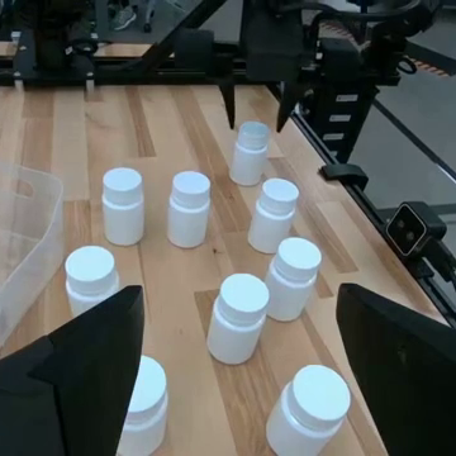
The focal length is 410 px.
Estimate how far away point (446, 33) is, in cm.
434.9
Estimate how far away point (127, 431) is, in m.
0.242
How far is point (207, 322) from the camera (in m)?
0.359
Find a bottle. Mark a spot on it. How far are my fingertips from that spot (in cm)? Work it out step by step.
Where the fingertips would meet: at (246, 304), depth ≈ 11.0 cm
Bottle: at (310, 409), depth ≈ 23.9 cm
Ahead = object depth - fingertip depth = 23.9 - 11.0 = 12.9 cm
Right of the fingertips ≈ 5.0 cm
Down from the fingertips ≈ 8.5 cm
Total distance = √(ahead² + right² + down²) = √(12.9² + 5.0² + 8.5²) = 16.2 cm
